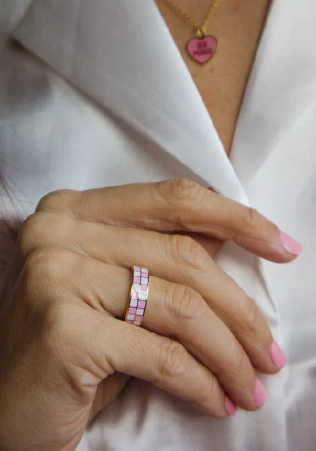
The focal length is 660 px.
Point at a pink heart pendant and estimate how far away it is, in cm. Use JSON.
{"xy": [201, 48], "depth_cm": 23.9}
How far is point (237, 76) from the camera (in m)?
0.229
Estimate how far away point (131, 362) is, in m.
0.177
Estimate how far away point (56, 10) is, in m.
0.231
